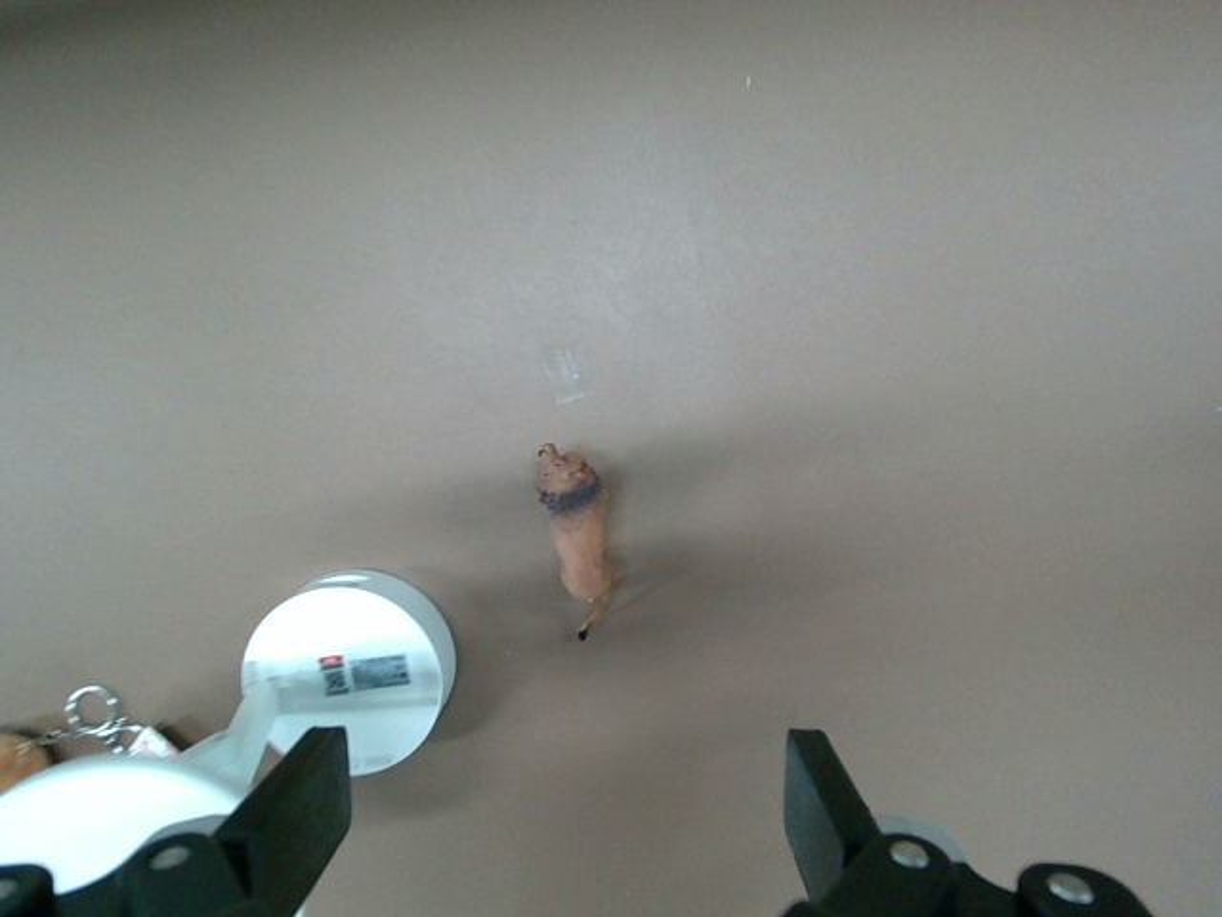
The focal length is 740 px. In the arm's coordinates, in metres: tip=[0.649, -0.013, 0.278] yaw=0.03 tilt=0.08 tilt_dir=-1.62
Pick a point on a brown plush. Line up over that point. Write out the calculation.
Brown plush: at (575, 495)
Going straight down, the gripper lands at: (600, 509)
Error right in the image ≈ -0.012 m
Error up in the image ≈ 0.011 m
Image right, in the arm's axes = (cos(yaw), sin(yaw)) = (cos(0.03), sin(0.03)) = (1.000, 0.030)
Image up, in the arm's axes = (-sin(yaw), cos(yaw)) = (-0.030, 1.000)
Move = error right · image right + error up · image up = -0.012 · (1.000, 0.030) + 0.011 · (-0.030, 1.000) = (-0.012, 0.011) m
New position = tip + move = (0.649, -0.013) + (-0.012, 0.011) = (0.637, -0.002) m
Distance to move = √((-0.012)² + 0.011²) = 0.016 m
Lined up before the move (within 0.02 m)? 0.016 < 0.02, so yes
